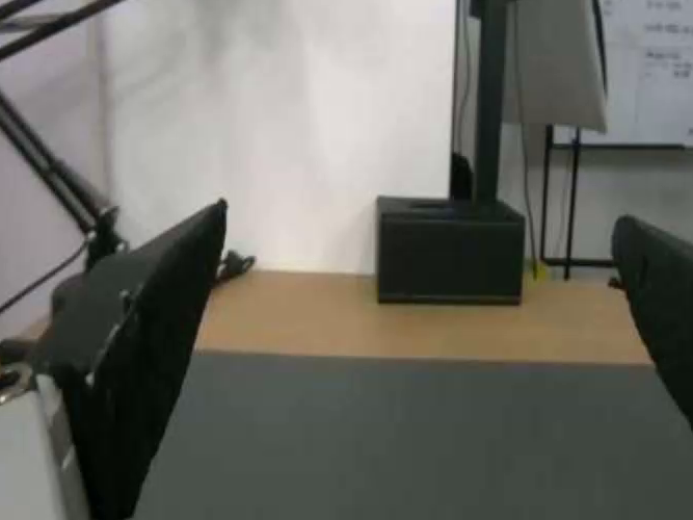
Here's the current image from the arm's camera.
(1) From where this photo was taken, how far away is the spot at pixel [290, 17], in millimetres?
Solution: It's roughly 744 mm from the lens.
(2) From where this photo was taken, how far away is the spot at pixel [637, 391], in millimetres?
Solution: It's roughly 469 mm from the lens.
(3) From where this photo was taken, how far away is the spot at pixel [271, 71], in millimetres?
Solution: It's roughly 762 mm from the lens.
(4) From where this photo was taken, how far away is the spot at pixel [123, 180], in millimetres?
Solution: It's roughly 813 mm from the lens.
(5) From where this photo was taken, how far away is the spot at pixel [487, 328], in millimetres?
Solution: It's roughly 609 mm from the lens.
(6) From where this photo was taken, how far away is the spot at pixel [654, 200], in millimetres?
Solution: It's roughly 2977 mm from the lens.
